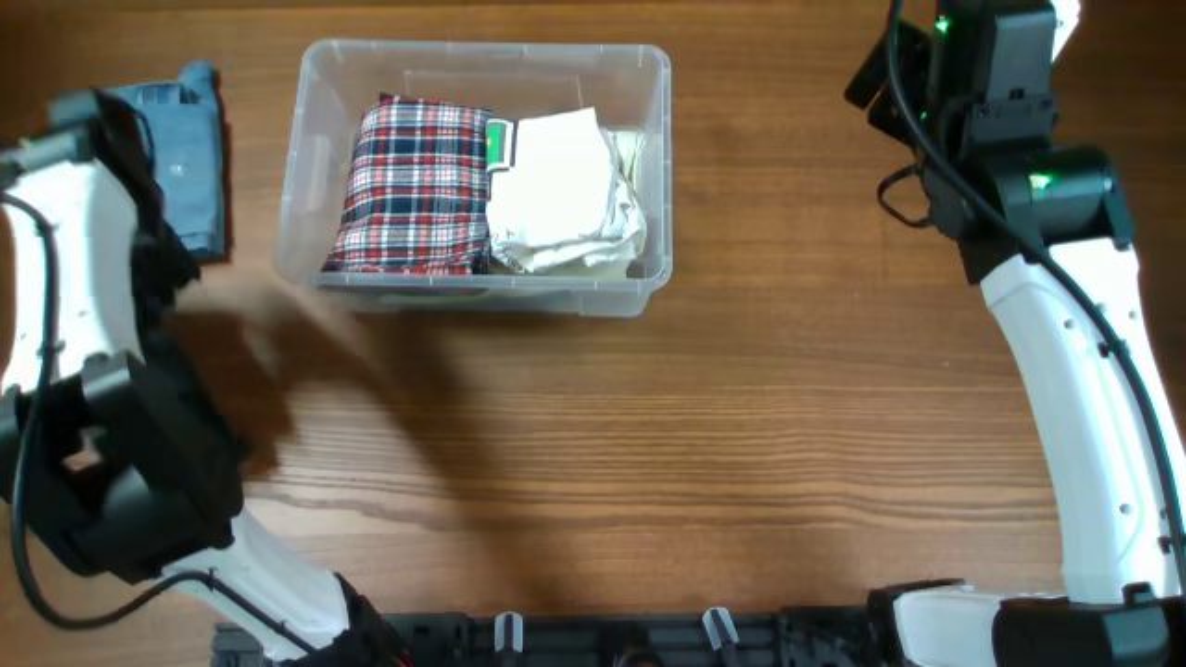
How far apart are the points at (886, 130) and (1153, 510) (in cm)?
32.4
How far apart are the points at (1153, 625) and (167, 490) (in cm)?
50.1
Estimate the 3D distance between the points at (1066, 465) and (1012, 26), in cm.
23.4
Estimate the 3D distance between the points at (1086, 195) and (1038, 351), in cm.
8.6
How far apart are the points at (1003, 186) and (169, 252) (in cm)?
65.5
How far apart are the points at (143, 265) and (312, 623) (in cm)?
31.3
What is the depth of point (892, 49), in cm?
60.8
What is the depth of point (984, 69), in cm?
47.0
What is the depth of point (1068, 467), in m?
0.43
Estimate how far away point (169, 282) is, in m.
0.73
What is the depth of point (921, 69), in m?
0.59
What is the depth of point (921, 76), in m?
0.59
